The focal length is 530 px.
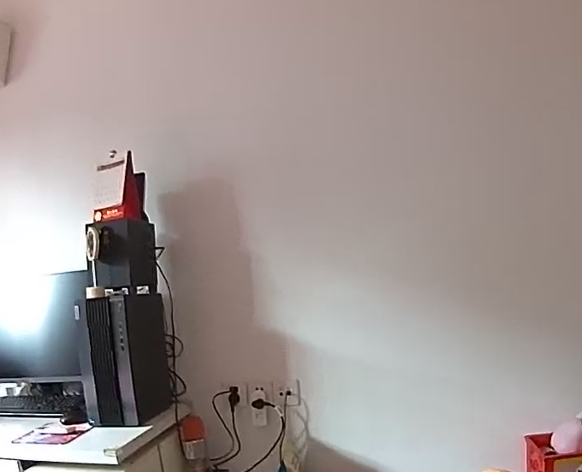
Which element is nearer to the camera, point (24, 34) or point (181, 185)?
point (181, 185)

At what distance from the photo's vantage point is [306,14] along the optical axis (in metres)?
1.804

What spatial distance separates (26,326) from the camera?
166.9cm

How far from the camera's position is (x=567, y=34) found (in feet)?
5.425

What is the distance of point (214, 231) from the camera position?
1.746 m

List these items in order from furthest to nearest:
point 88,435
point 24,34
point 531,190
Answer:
1. point 24,34
2. point 531,190
3. point 88,435

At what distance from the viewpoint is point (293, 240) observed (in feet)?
5.579

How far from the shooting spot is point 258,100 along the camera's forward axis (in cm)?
178.5

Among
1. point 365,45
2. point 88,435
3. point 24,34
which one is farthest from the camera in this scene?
point 24,34

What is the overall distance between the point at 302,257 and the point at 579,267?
3.000 feet

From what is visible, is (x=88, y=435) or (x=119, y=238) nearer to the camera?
(x=88, y=435)

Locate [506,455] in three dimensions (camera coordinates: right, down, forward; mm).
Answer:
(699, 703, 1505)

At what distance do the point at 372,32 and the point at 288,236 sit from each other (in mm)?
781

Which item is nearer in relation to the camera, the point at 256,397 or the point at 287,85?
the point at 256,397

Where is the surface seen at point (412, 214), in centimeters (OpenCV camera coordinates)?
(38.6, -7.5, 165.5)

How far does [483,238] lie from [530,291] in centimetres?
23.1

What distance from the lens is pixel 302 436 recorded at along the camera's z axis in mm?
1607

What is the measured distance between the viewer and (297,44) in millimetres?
1793

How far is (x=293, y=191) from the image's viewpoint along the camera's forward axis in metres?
1.722

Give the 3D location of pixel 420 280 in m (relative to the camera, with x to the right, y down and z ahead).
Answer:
(0.407, 0.137, 1.623)

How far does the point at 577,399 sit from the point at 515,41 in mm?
1270

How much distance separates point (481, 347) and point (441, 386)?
0.594 ft

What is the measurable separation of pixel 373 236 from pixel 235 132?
1.931 ft
